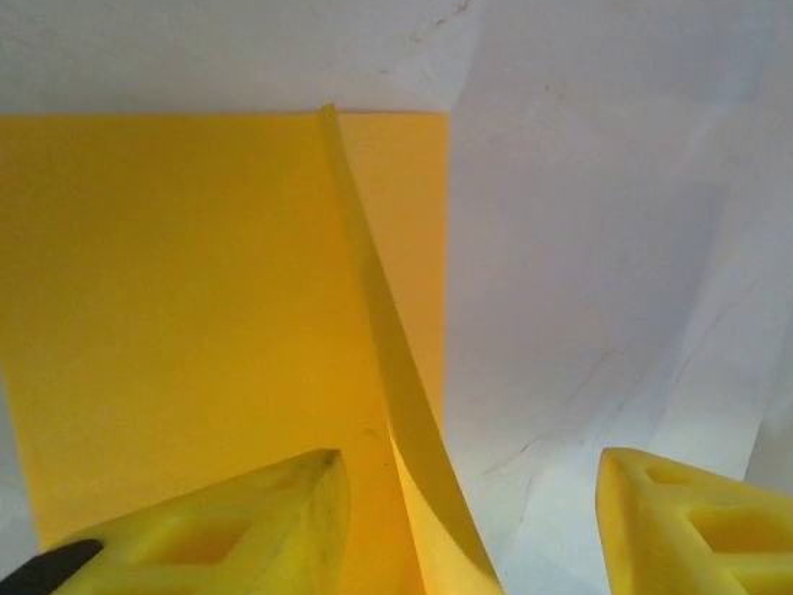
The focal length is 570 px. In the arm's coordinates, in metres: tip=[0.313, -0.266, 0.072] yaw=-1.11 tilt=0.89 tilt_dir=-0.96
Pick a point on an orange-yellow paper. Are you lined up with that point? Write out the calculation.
Orange-yellow paper: at (188, 340)
Where the gripper would land if lowered straight down: (285, 376)
Error right in the image ≈ -0.019 m
Error up in the image ≈ 0.016 m
Image right, in the arm's axes = (cos(yaw), sin(yaw)) = (cos(-1.11), sin(-1.11)) = (0.445, -0.896)
Image up, in the arm's axes = (-sin(yaw), cos(yaw)) = (0.896, 0.445)
Move = error right × image right + error up × image up = -0.019 × (0.445, -0.896) + 0.016 × (0.896, 0.445) = (0.006, 0.024) m
New position = tip + move = (0.313, -0.266) + (0.006, 0.024) = (0.319, -0.242) m
Length of the move = √(0.006² + 0.024²) = 0.025 m
Lined up (within 0.02 m)? 0.025 ≥ 0.02, so no
